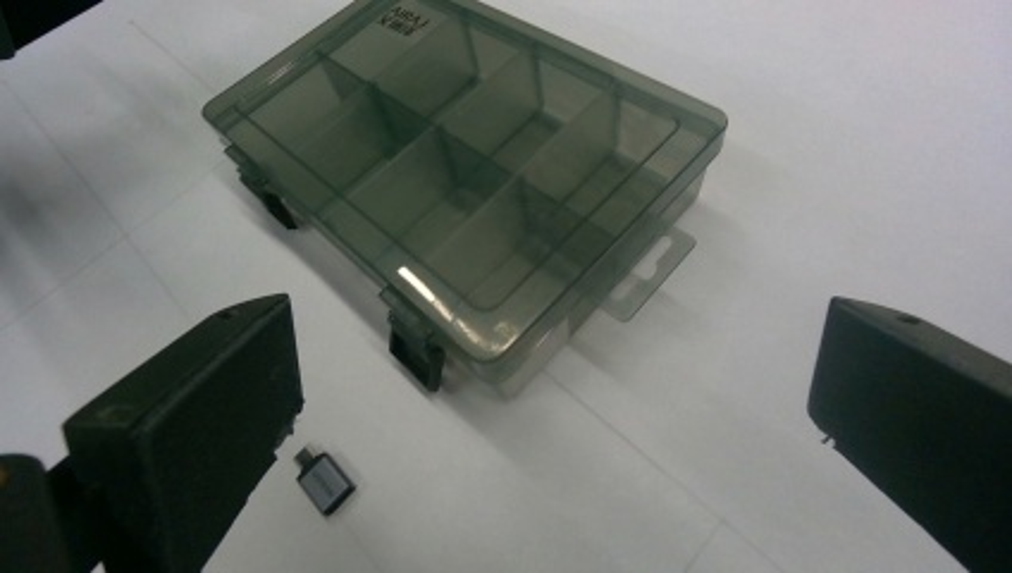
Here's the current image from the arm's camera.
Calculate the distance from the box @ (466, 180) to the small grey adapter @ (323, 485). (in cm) 14.5
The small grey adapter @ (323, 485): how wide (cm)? 1.5
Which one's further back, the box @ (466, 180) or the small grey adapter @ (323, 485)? box
